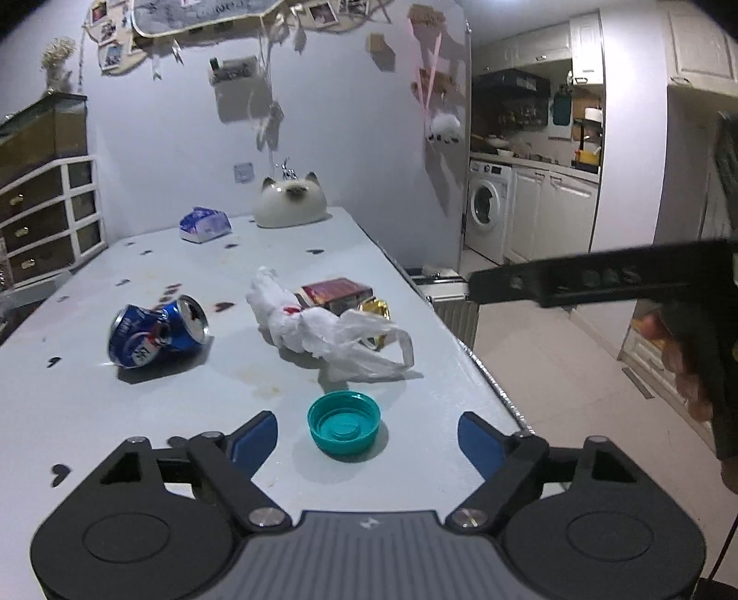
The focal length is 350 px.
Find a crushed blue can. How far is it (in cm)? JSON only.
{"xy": [139, 334], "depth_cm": 27.4}
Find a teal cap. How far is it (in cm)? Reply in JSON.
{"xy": [344, 419], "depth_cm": 23.8}
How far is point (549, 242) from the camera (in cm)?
200.5
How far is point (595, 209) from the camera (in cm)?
152.4
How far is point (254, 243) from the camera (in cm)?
64.9
